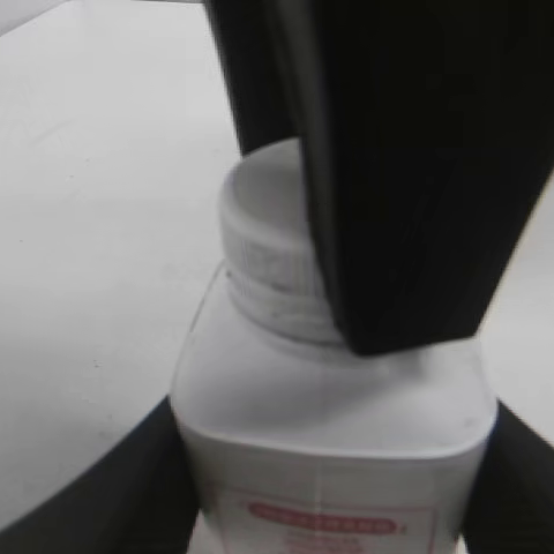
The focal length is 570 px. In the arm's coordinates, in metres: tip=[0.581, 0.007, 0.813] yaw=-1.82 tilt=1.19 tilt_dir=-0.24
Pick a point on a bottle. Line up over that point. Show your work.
Bottle: pixel (334, 438)
Where the gripper would land: (328, 425)
Offset right in the image ≈ 0.001 m
Offset up in the image ≈ -0.018 m
Image right, in the arm's axes = (cos(yaw), sin(yaw)) = (cos(-1.82), sin(-1.82)) = (-0.247, -0.969)
Image up, in the arm's axes = (-sin(yaw), cos(yaw)) = (0.969, -0.247)
Move = offset right × image right + offset up × image up = 0.001 × (-0.247, -0.969) + (-0.018) × (0.969, -0.247) = (-0.018, 0.003) m
New position = tip + move = (0.581, 0.007) + (-0.018, 0.003) = (0.563, 0.010) m
Distance to move = √((-0.018)² + 0.003²) = 0.018 m
Lined up before the move (within 0.02 m)? 0.018 < 0.02, so yes
